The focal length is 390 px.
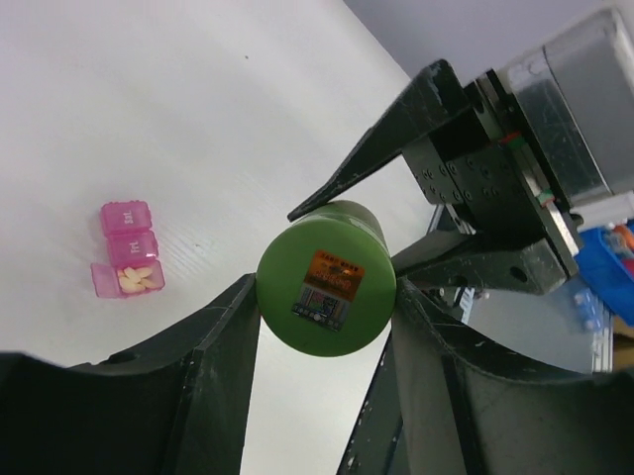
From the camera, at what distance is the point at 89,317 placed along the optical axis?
33.1 cm

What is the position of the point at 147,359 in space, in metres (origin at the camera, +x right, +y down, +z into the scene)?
(-0.033, 0.023, 0.072)

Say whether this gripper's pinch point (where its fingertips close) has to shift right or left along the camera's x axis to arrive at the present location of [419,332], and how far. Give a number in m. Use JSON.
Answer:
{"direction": "right", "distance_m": 0.024}

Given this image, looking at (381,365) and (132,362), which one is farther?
(381,365)

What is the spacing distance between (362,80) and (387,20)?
0.546 ft

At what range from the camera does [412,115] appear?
0.154m

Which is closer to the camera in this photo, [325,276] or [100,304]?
[325,276]

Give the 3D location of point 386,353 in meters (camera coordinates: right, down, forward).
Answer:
(0.085, 0.151, 0.505)

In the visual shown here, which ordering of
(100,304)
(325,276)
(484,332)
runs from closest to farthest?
(325,276), (100,304), (484,332)

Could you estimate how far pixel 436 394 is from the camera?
0.278ft

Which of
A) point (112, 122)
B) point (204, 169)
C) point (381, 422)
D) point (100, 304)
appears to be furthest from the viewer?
point (381, 422)

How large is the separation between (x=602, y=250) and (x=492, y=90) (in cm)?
82.1

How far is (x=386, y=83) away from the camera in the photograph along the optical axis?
0.652m

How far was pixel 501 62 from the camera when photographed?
66.8cm

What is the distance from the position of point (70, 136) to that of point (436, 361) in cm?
39.7

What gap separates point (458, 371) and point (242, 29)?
546 mm

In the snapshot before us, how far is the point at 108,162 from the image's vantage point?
371mm

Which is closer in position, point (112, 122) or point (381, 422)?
point (112, 122)

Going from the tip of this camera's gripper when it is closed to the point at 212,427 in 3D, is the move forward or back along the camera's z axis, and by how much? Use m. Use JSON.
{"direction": "back", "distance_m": 0.062}

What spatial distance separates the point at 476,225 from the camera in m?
0.197

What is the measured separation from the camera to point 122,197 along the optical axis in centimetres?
37.1

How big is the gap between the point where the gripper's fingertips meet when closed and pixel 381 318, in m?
0.027

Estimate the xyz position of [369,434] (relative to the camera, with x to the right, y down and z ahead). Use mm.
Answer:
(57, 235, 459)

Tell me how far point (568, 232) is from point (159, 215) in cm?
35.1

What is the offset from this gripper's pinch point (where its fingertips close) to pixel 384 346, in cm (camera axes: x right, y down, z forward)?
(8.2, 12.4, 36.0)

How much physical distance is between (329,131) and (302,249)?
1.468ft

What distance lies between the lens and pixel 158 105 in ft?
1.363
